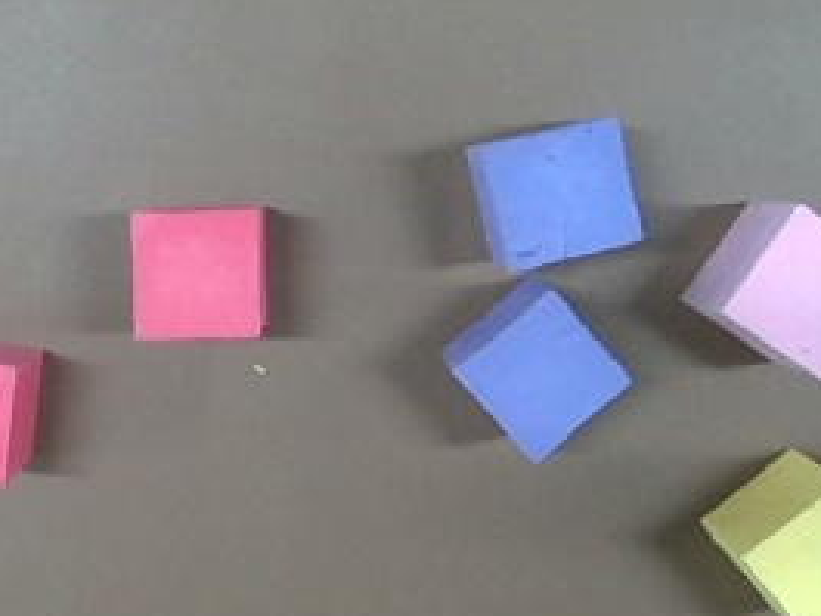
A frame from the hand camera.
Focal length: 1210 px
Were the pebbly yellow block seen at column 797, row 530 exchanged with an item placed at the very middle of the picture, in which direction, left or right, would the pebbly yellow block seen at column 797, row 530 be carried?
Left.

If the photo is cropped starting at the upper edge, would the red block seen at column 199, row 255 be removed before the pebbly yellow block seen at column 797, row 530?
Yes.

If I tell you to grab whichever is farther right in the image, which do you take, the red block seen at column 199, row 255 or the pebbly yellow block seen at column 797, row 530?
The pebbly yellow block.

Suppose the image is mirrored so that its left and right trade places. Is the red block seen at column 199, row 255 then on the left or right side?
Right.

